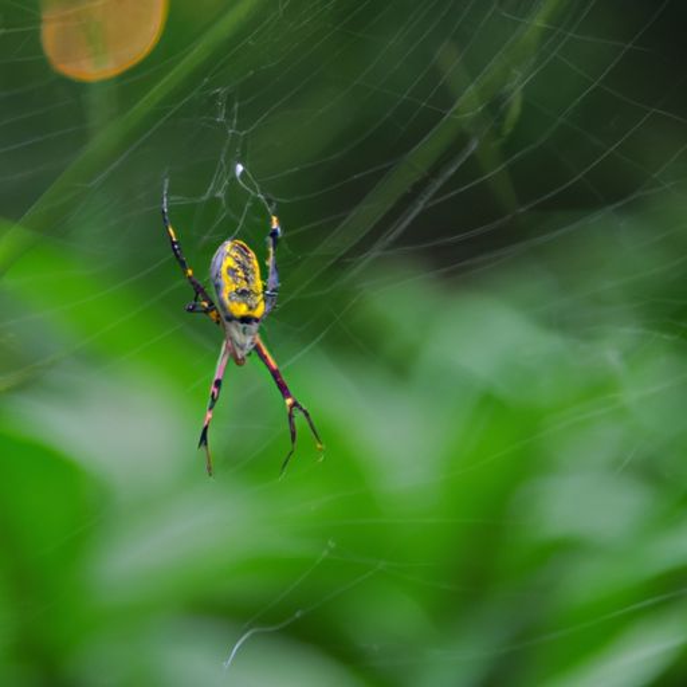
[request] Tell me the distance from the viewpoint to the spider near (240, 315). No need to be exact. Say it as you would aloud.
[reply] Thirty-two centimetres.
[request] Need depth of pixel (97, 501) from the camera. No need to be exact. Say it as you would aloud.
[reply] Twenty-five centimetres.
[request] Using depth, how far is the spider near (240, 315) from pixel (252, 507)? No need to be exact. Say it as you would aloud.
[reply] Six centimetres.
